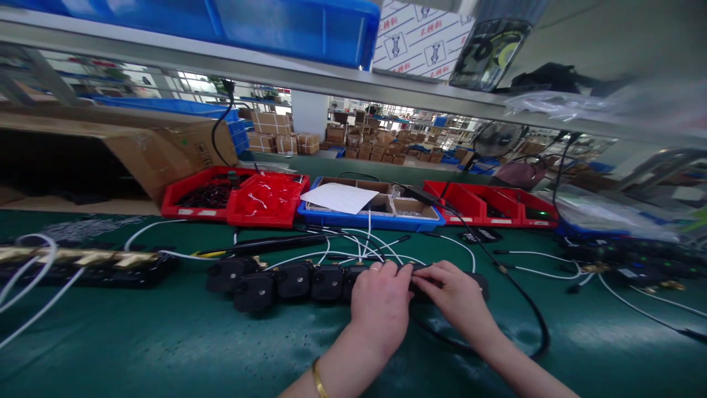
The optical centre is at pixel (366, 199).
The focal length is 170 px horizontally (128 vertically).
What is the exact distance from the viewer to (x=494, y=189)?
0.758 m

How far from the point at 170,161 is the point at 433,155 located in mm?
4074

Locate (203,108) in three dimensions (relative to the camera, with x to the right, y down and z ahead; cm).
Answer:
(-84.4, -62.5, 89.8)

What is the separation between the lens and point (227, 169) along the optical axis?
591 millimetres

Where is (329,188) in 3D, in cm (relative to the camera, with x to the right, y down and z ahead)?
(-12.7, -4.8, 60.0)

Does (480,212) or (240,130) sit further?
(240,130)

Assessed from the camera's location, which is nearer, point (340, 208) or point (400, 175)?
point (340, 208)

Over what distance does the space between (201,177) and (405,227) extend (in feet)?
2.141

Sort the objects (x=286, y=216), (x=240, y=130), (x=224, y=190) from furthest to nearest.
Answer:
(x=240, y=130) > (x=224, y=190) > (x=286, y=216)

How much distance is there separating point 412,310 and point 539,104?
577 mm

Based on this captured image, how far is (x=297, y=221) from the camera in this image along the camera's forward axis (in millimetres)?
513

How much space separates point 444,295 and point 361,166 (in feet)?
3.269

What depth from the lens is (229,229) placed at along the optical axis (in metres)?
0.460

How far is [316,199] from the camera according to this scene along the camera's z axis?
0.526 meters

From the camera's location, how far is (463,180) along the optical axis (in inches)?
60.63

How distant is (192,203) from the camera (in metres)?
0.462

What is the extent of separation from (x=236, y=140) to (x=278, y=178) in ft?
2.104

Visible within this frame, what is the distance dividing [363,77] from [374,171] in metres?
0.735

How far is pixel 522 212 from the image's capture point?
64.4 cm

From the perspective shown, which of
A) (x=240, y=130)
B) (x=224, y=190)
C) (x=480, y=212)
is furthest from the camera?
(x=240, y=130)

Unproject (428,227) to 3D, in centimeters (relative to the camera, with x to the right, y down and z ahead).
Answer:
(19.7, 11.9, 54.5)

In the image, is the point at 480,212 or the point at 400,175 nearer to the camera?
the point at 480,212

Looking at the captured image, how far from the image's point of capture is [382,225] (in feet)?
1.676
